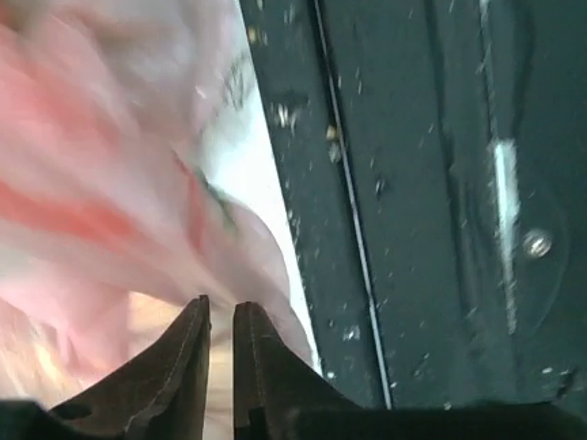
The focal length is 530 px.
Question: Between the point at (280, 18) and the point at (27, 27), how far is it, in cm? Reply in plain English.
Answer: The point at (27, 27) and the point at (280, 18) sit about 10.2 cm from each other.

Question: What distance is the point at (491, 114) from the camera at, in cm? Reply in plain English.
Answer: The point at (491, 114) is at a depth of 23.0 cm.

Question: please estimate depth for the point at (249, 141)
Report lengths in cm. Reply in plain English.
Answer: In camera coordinates, the point at (249, 141) has a depth of 22.4 cm.

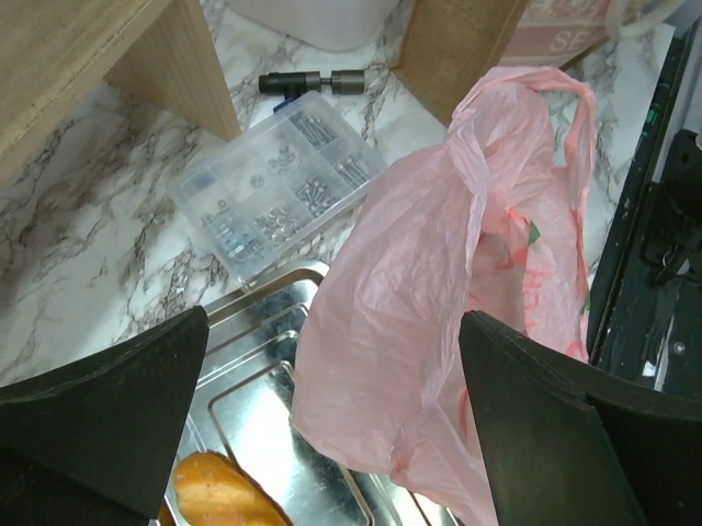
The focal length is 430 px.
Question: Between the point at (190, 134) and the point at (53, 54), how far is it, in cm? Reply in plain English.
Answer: The point at (53, 54) and the point at (190, 134) sit about 23.4 cm from each other.

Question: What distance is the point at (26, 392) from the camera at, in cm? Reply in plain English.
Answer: The point at (26, 392) is at a depth of 7.7 cm.

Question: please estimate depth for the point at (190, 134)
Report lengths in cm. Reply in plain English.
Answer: In camera coordinates, the point at (190, 134) has a depth of 51.2 cm.

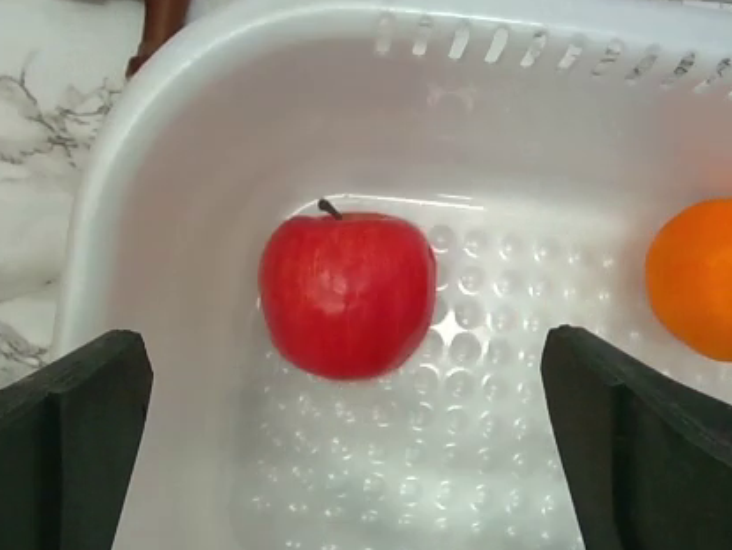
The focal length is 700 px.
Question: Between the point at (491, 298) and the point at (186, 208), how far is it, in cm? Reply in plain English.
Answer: The point at (186, 208) and the point at (491, 298) sit about 16.6 cm from each other.

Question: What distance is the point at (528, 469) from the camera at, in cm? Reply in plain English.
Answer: The point at (528, 469) is at a depth of 34.9 cm.

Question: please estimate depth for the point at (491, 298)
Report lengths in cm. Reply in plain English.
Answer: In camera coordinates, the point at (491, 298) has a depth of 35.0 cm.

